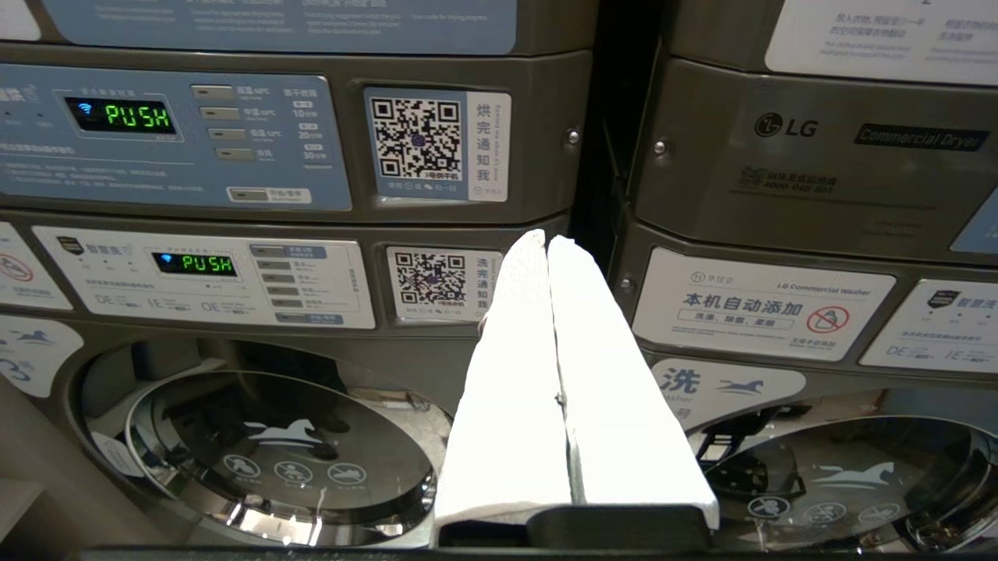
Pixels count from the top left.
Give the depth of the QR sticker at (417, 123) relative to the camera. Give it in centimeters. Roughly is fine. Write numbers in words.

Thirty-five centimetres

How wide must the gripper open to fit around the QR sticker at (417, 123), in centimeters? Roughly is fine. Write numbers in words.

Six centimetres

